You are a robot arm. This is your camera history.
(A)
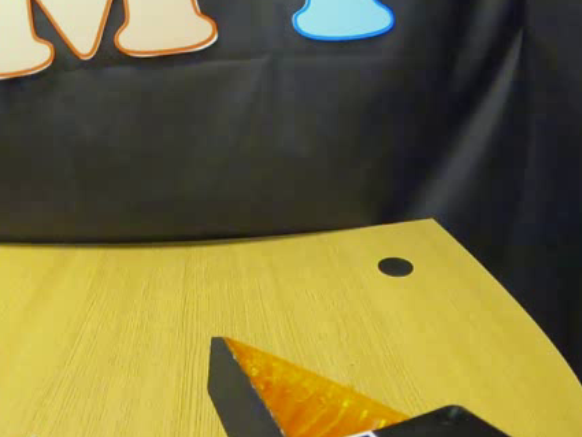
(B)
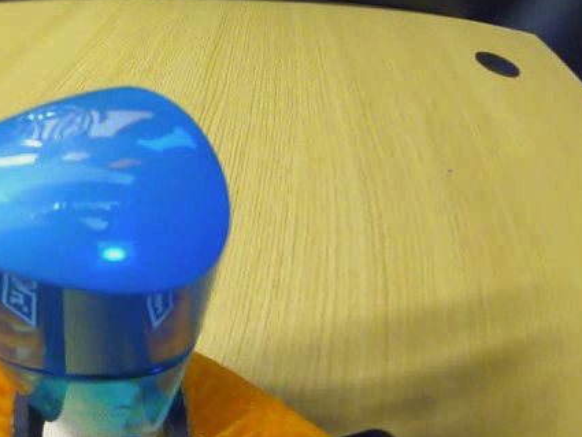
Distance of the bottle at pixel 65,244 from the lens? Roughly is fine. Depth: 49 mm.
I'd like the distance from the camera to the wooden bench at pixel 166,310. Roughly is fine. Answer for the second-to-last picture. Roughly 543 mm from the viewpoint.
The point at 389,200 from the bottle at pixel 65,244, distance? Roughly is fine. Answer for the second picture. I'd say 249 mm.
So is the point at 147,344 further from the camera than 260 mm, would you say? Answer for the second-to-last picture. yes
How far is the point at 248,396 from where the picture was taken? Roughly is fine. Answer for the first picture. I'd say 128 mm.
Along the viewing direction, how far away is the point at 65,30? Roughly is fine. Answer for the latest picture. 414 mm, roughly.
